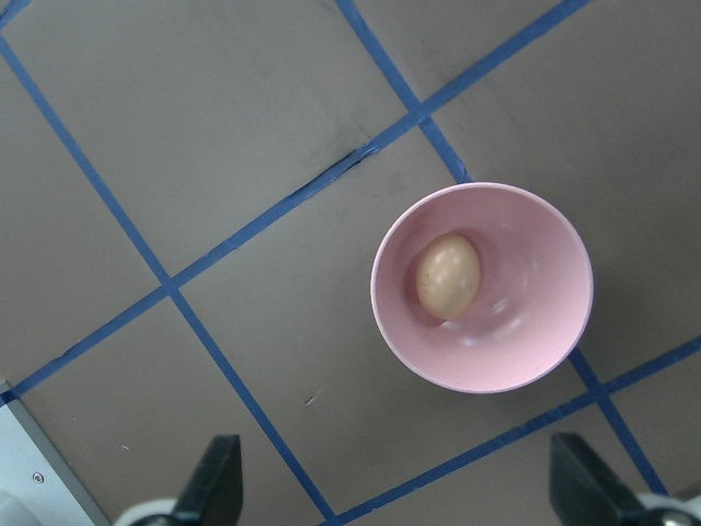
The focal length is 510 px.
the spot at pixel (164,502) or the spot at pixel (432,286) farther away: spot at pixel (164,502)
point-to-point distance the spot at pixel (555,444)–the spot at pixel (670,241) (millimetres): 265
depth of the spot at pixel (375,402) (millimetres): 401
the spot at pixel (555,444) distance from lens (millimetres): 143
the spot at pixel (670,241) depth (from camera) (millimetres): 345
range to the spot at pixel (271,238) (millimetres): 390
the spot at pixel (216,194) depth estimate (millimetres): 390
